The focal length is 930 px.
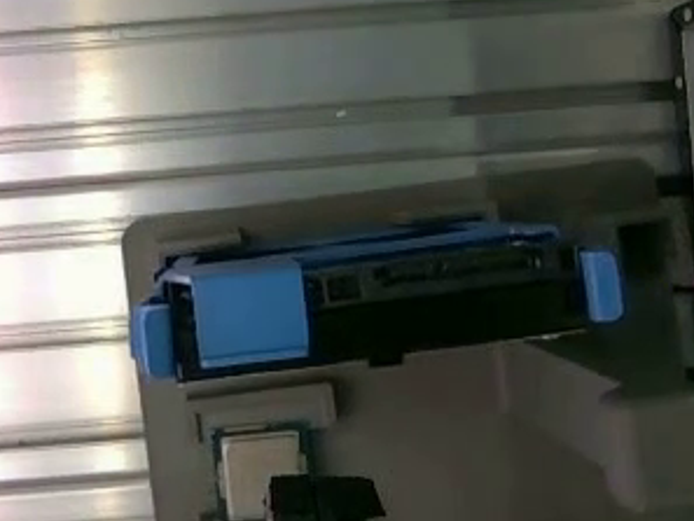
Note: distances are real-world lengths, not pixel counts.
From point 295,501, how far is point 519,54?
0.273 m

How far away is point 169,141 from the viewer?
0.371 metres

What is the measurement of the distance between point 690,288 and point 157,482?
0.229 meters

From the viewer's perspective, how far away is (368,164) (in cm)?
38.1

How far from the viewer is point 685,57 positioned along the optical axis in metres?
0.383

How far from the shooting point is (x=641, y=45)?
39.2 centimetres

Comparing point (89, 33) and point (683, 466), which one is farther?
point (89, 33)

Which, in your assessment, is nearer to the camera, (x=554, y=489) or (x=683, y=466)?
(x=683, y=466)

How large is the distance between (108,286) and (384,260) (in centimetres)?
17.5

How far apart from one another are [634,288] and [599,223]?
0.143 feet

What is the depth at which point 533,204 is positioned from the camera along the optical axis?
38.4cm

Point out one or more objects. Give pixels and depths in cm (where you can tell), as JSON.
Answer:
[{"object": "disk", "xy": [379, 304], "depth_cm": 22.7}, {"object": "chip", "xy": [258, 475]}]

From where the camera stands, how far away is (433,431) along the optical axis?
38.2 cm

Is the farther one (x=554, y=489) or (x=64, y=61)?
(x=554, y=489)

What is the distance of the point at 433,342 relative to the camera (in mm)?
229

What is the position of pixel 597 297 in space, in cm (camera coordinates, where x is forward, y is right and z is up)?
(22.4, 5.8, -0.8)

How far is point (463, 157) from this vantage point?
386 millimetres

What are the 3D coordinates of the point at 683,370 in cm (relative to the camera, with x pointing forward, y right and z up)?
(39.6, 13.5, -4.3)
